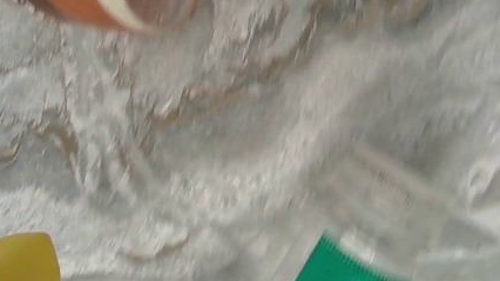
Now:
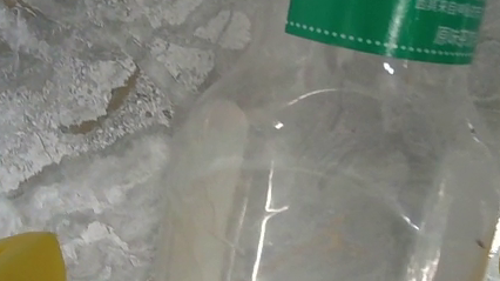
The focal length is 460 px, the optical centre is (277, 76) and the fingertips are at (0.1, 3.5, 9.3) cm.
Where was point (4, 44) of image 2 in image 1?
[108, 183]
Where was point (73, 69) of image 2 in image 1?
[145, 220]
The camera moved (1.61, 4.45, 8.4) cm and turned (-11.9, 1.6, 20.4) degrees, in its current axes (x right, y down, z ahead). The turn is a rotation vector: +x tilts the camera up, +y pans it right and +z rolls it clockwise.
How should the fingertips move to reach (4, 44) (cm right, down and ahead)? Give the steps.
Same point in image 1: (108, 183)
Lens distortion: small
With the camera's turn undone = (108, 183) rotated by (11.9, -1.6, -20.4) degrees = (130, 140)
Shift in x = 130 − 4 = 126 px
Pixels from centre = 130 − 277 = -147 px
Depth = (focal length × move right − pixels from centre × move ahead) / shift = (460 × 1.61 − (-147) × 8.4) / 126 = (740.6 − (-1234.8)) / 126 = 1975.4 / 126 = 15.7 cm
Right of the camera = (x − centre x) × depth / focal length = (4 − 277) × 15.7 / 460 = -9.3 cm
Down from the camera = (y − centre y) × depth / focal length = (44 − 76) × 15.7 / 460 = -1.1 cm
From the fingertips = (right, down, depth) − fingertips = (-9.3, -1.1, 15.7) − (0.1, 3.5, 9.3) = (-9.4, -4.6, 6.4) cm
If I closed now, would that point be between the fingertips? no
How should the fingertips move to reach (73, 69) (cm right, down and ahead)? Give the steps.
Same point in image 1: (145, 220)
Lens distortion: small
With the camera's turn undone = (145, 220) rotated by (11.9, -1.6, -20.4) degrees = (178, 160)
Shift in x = 178 − 73 = 105 px
Pixels from centre = 178 − 277 = -99 px
Depth = (focal length × move right − pixels from centre × move ahead) / shift = (460 × 1.61 − (-99) × 8.4) / 105 = (740.6 − (-831.6)) / 105 = 1572.2 / 105 = 15.0 cm
Right of the camera = (x − centre x) × depth / focal length = (73 − 277) × 15.0 / 460 = -6.7 cm
Down from the camera = (y − centre y) × depth / focal length = (69 − 76) × 15.0 / 460 = -0.2 cm
From the fingertips = (right, down, depth) − fingertips = (-6.7, -0.2, 15.0) − (0.1, 3.5, 9.3) = (-6.8, -3.7, 5.7) cm
If I closed now, would that point be between the fingertips? no
